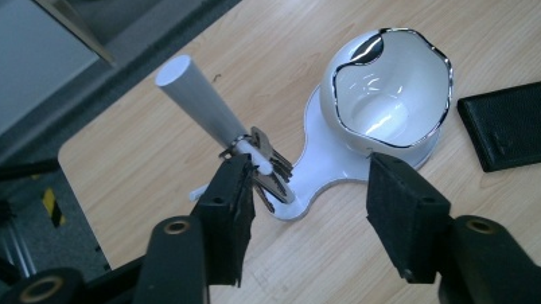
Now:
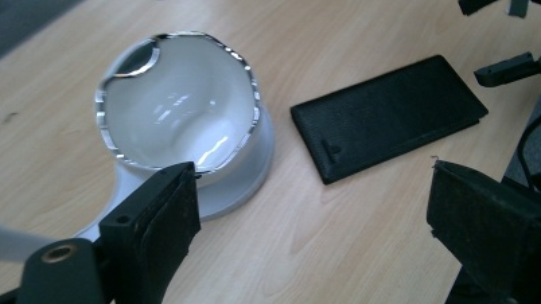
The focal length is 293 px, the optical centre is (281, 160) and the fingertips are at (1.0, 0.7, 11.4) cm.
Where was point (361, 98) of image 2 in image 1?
[536, 98]
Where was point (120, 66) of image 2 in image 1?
[353, 54]
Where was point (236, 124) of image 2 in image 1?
[409, 107]
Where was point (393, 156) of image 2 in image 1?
out of view
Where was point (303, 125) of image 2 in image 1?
[472, 116]
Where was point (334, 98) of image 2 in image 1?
[507, 95]
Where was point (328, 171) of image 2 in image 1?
[492, 160]
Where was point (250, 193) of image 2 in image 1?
[417, 167]
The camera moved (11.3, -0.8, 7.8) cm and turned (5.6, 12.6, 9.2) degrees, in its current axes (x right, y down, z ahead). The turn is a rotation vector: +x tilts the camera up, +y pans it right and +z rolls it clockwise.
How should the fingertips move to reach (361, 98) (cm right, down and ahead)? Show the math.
Match in image 1: (536, 98)
Lens distortion: small
Corrected for the turn = (536, 98) rotated by (-5.6, -12.6, -9.2) degrees = (428, 105)
Shift in x = 428 - 361 = 67 px
Pixels from centre = 428 - 281 = 147 px
Depth = (focal length * move right - pixels from centre * move ahead) / shift = (293 * 11.3 - 147 * 7.8) / 67 = (3310.9 - 1146.6) / 67 = 2164.3 / 67 = 32.3 cm
Right of the camera = (x - centre x) * depth / focal length = (361 - 281) * 32.3 / 293 = 8.8 cm
Down from the camera = (y - centre y) * depth / focal length = (98 - 160) * 32.3 / 293 = -6.8 cm
From the fingertips = (right, down, depth) - fingertips = (8.8, -6.8, 32.3) - (1.0, 0.7, 11.4) = (7.8, -7.5, 20.9) cm
Between the fingers? no
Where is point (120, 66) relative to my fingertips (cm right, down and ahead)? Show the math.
Match in image 1: (353, 54)
Lens distortion: small
Corrected for the turn = (353, 54) rotated by (-5.6, -12.6, -9.2) degrees = (272, 83)
Shift in x = 272 - 120 = 152 px
Pixels from centre = 272 - 281 = -9 px
Depth = (focal length * move right - pixels from centre * move ahead) / shift = (293 * 11.3 - (-9) * 7.8) / 152 = (3310.9 - (-70.2)) / 152 = 3381.1 / 152 = 22.2 cm
Right of the camera = (x - centre x) * depth / focal length = (120 - 281) * 22.2 / 293 = -12.2 cm
Down from the camera = (y - centre y) * depth / focal length = (66 - 160) * 22.2 / 293 = -7.1 cm
From the fingertips = (right, down, depth) - fingertips = (-12.2, -7.1, 22.2) - (1.0, 0.7, 11.4) = (-13.2, -7.8, 10.8) cm
Between the fingers? no
